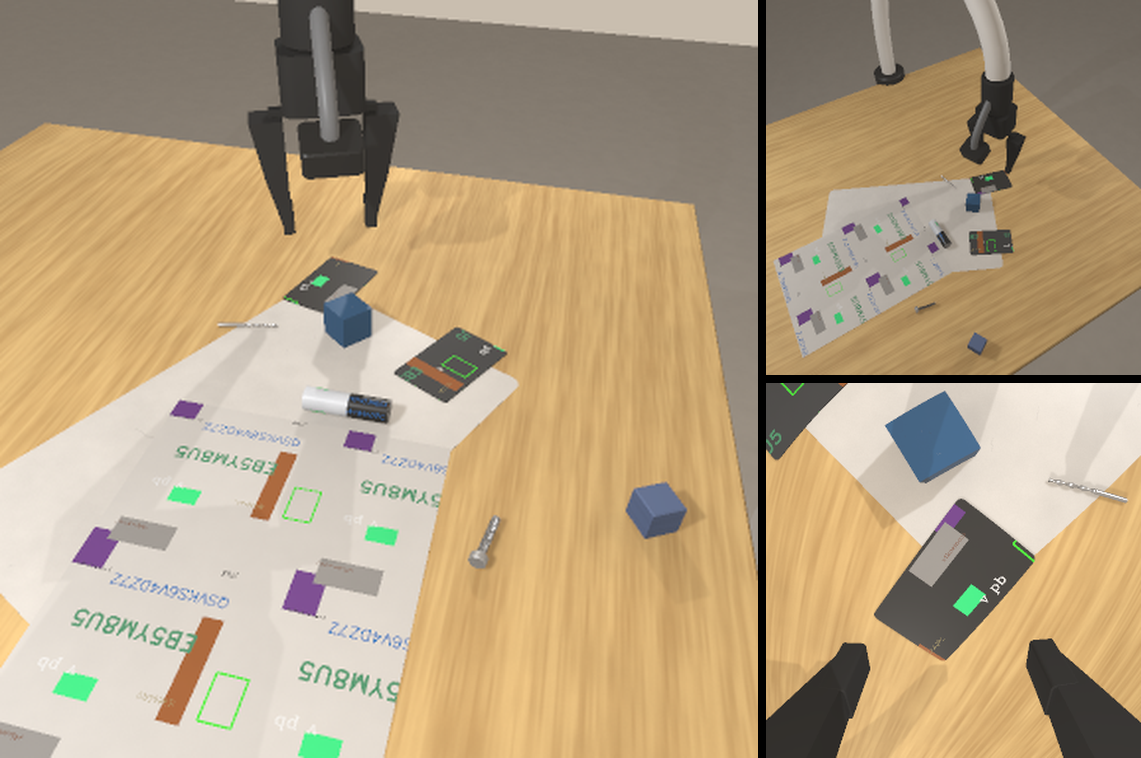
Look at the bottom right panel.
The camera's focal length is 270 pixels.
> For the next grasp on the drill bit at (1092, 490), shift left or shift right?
right
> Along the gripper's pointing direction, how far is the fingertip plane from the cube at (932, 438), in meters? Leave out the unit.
0.028
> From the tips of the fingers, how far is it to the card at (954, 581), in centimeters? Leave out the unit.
5.7
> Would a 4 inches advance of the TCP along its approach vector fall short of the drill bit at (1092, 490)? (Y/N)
N
